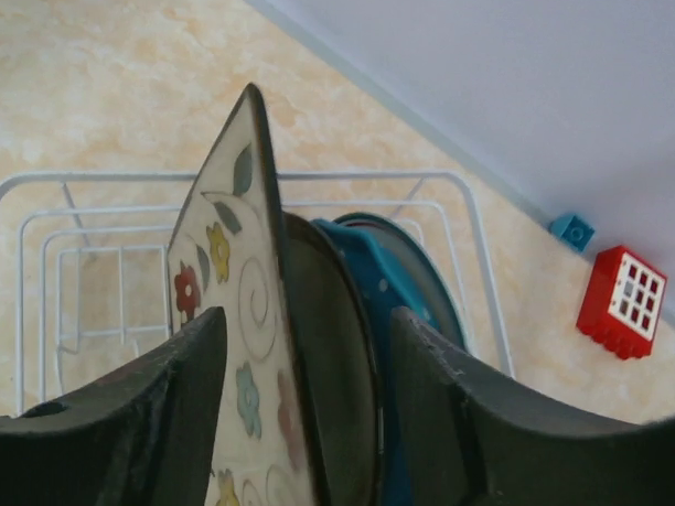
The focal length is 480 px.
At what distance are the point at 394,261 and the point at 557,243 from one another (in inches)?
13.60

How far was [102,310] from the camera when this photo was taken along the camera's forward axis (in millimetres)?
353

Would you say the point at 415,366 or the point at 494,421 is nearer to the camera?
the point at 494,421

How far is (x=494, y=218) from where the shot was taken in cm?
50.1

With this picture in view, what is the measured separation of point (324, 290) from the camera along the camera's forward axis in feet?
0.726

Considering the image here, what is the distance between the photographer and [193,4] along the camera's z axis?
1.505 ft

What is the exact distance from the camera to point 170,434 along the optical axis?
0.085 metres

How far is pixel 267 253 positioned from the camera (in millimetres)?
159

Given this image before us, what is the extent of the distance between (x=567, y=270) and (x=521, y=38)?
0.798ft

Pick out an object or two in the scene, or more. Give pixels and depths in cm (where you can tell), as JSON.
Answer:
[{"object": "dark round plate", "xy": [334, 324], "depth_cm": 21.8}, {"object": "dish rack", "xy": [108, 176]}, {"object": "blue plate", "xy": [400, 287], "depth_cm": 23.3}, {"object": "square leaf-patterned plate", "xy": [243, 281]}]

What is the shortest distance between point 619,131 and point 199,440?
455 mm

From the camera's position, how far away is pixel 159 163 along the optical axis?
401mm

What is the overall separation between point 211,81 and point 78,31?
121 millimetres

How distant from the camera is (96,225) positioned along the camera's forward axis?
370mm

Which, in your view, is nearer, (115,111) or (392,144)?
(115,111)

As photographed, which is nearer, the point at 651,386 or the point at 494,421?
the point at 494,421

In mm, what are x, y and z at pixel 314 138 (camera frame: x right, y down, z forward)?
(-22, -110, 458)

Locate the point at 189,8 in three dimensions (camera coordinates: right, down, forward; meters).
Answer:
(-0.145, -0.238, 0.456)
